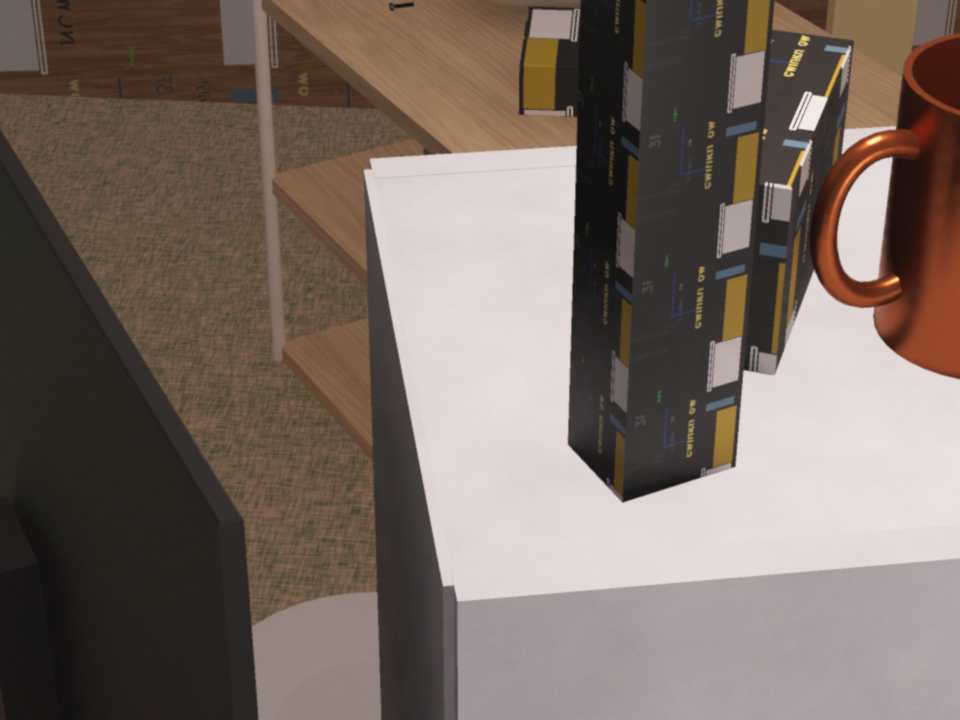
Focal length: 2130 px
How far is the mug located at (912,216) from where the picture was taken? -> Approx. 76.3 centimeters.
Checking: how far is the mug located at (912,216) from pixel (357,631)? -> Approx. 64.5 centimeters.
How far is pixel (401,511) from me, looking through this camera? -> Approx. 83.9 centimeters.
Tell me the distance from the viewpoint to pixel (677,671). -> Approx. 70.2 centimeters.
Of pixel (885,658) and pixel (357,631), which lies nearer to the camera? -> Pixel (885,658).
Find the distance between pixel (277,650) and the camera. -> Approx. 130.5 centimeters.
